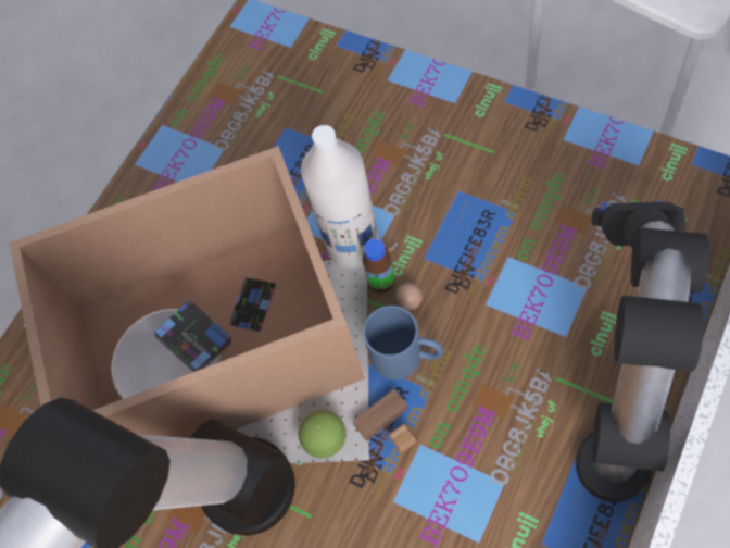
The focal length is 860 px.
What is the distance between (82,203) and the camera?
225.6cm

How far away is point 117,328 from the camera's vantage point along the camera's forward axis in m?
1.40

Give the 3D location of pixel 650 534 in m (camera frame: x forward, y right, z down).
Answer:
(1.004, 0.336, 0.306)

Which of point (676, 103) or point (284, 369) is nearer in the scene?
point (284, 369)

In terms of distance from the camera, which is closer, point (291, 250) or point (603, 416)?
point (603, 416)

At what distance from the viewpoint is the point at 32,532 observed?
784 millimetres

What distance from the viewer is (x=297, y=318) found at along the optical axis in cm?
136.9

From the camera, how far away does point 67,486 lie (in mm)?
769

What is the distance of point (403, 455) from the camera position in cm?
125.9

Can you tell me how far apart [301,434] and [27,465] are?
0.50m

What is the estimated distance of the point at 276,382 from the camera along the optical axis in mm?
1202

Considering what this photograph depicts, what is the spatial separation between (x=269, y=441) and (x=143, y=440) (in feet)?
1.50

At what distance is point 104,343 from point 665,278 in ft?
2.84

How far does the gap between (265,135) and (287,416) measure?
1.698 feet

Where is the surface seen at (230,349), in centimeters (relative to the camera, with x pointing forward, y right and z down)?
(135.8, -20.9, 11.8)

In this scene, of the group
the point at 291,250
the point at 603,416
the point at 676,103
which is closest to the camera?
the point at 603,416

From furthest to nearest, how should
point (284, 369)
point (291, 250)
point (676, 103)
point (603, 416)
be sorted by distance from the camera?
point (676, 103) → point (291, 250) → point (284, 369) → point (603, 416)

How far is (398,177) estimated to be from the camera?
1.47m

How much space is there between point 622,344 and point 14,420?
3.072 feet

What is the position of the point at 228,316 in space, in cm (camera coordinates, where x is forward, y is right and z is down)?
(138.3, -21.7, 6.8)

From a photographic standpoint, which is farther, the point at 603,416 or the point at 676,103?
the point at 676,103

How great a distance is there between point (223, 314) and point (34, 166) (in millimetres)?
1193

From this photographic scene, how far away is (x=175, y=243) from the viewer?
1.35 m
